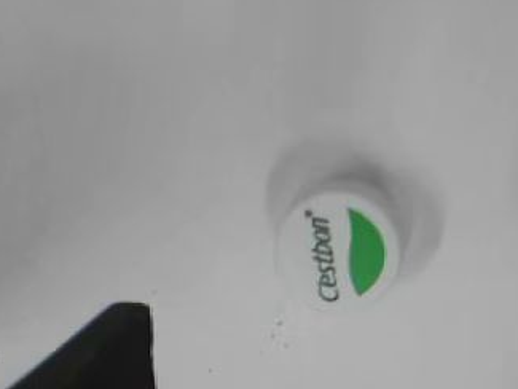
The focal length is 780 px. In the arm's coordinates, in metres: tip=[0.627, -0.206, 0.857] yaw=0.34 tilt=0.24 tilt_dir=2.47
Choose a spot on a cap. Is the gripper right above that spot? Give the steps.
Cap: pixel (338, 251)
Spot straight below the gripper: (389, 234)
Gap right in the image ≈ -0.012 m
Gap up in the image ≈ -0.005 m
Image right, in the arm's axes = (cos(yaw), sin(yaw)) = (cos(0.34), sin(0.34)) = (0.943, 0.333)
Image up, in the arm's axes = (-sin(yaw), cos(yaw)) = (-0.333, 0.943)
Move = gap right × image right + gap up × image up = -0.012 × (0.943, 0.333) + (-0.005) × (-0.333, 0.943) = (-0.010, -0.009) m
Target = tip + move = (0.627, -0.206) + (-0.010, -0.009) = (0.617, -0.215) m
Length of the move = √((-0.010)² + (-0.009)²) = 0.013 m
Lined up (within 0.02 m)? 0.013 < 0.02, so yes
